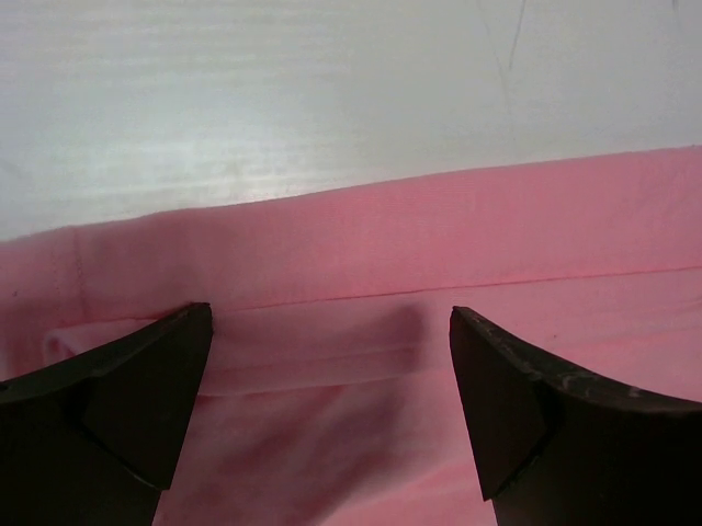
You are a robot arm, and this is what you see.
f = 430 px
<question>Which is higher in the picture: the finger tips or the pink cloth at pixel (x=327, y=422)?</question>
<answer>The finger tips.</answer>
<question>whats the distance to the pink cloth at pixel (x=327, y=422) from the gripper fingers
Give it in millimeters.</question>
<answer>Roughly 43 millimeters.</answer>
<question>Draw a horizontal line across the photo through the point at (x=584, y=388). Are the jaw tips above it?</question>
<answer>Yes.</answer>
